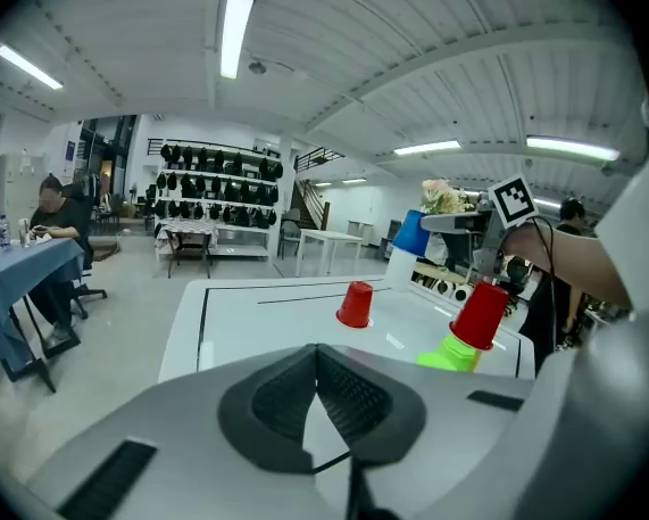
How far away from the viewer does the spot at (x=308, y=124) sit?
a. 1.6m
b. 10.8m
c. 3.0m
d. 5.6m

c

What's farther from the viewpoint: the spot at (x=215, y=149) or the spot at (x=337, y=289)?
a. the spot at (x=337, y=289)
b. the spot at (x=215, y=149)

b

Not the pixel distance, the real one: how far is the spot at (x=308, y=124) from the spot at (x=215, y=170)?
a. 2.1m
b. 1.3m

a

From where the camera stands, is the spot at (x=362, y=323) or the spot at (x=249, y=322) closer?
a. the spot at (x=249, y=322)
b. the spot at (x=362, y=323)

a

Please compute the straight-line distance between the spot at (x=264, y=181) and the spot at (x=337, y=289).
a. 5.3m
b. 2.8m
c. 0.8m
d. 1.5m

b

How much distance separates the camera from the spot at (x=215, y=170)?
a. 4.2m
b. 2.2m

b

